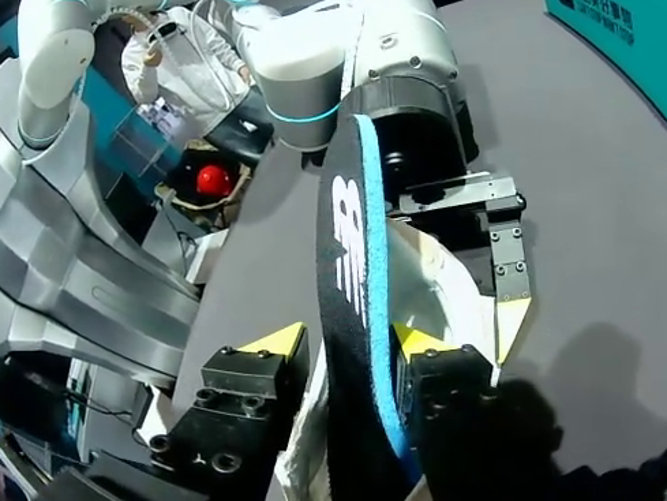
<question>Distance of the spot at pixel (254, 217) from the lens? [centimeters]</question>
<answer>43.0 cm.</answer>
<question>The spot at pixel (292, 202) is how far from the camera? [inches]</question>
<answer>15.4 in.</answer>
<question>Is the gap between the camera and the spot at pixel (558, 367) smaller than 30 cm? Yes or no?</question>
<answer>Yes.</answer>
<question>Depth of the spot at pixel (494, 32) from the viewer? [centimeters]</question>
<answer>33.3 cm.</answer>
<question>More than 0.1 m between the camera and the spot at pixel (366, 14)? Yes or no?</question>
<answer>Yes.</answer>
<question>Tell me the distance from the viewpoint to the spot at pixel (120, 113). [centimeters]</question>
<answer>154.5 cm.</answer>
